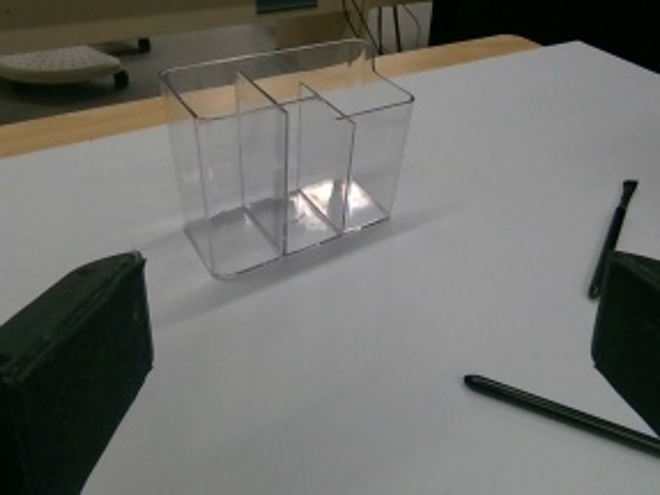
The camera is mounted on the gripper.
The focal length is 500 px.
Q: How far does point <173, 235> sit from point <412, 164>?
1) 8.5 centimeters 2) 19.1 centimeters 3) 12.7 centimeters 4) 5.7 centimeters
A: 2)
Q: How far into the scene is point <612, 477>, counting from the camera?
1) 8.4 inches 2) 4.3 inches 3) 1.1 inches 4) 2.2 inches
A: 1)
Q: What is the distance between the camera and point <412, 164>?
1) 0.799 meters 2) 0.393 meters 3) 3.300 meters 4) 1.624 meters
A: 2)
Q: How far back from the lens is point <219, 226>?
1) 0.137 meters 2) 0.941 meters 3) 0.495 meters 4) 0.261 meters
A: 4)
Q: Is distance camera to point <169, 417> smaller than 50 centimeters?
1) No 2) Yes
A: 2)
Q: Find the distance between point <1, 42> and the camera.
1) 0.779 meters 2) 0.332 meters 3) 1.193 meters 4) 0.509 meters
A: 3)
